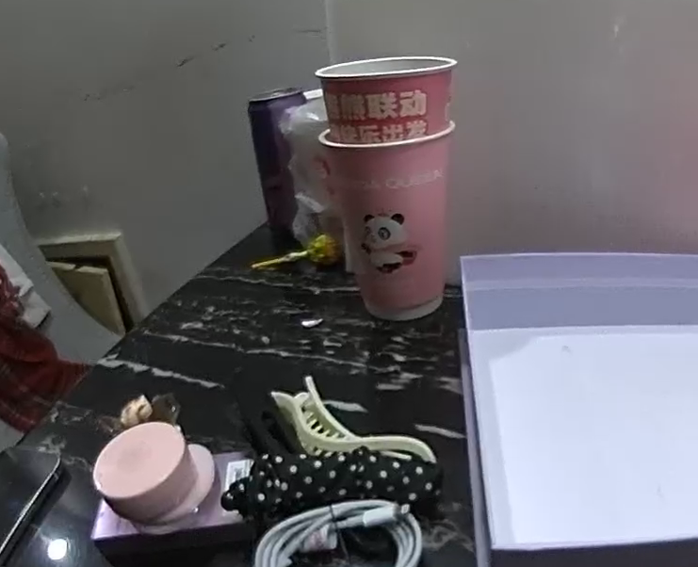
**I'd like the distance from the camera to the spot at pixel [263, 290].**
19.3 in.

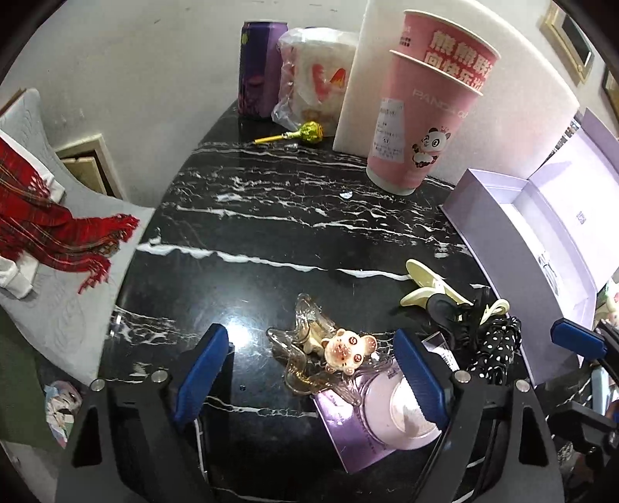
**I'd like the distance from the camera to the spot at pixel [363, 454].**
3.2 in.

